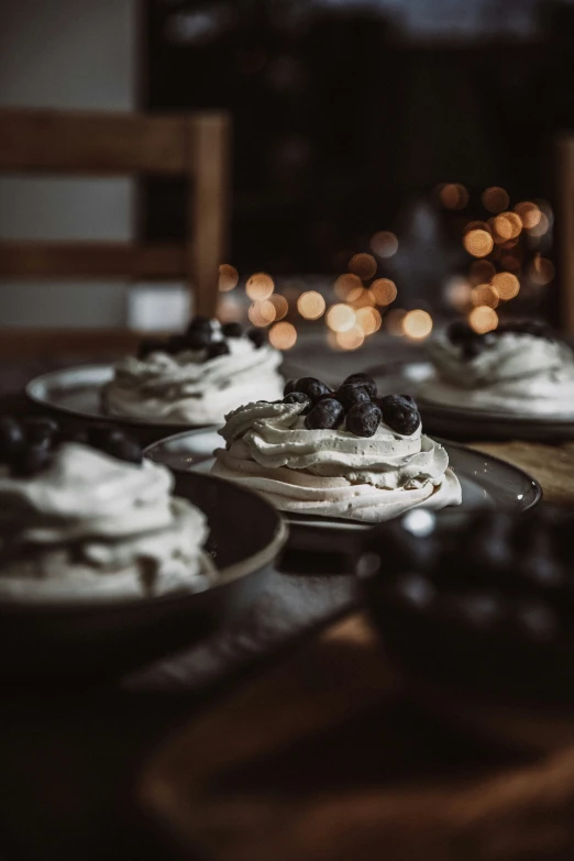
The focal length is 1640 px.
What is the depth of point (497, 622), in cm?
44.4
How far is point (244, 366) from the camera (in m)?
0.823
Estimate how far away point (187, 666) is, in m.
0.490
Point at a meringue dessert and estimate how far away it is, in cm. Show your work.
Position in the image: (337, 453)
Edges: (220, 433), (453, 473)
Size in the image = sqrt((453 - 220)^2 + (473 - 433)^2) = 236 px
Real size: about 9.3 cm
Depth = focal length * real size / size in the image = 1640 * 9.3 / 236 = 64.6 cm
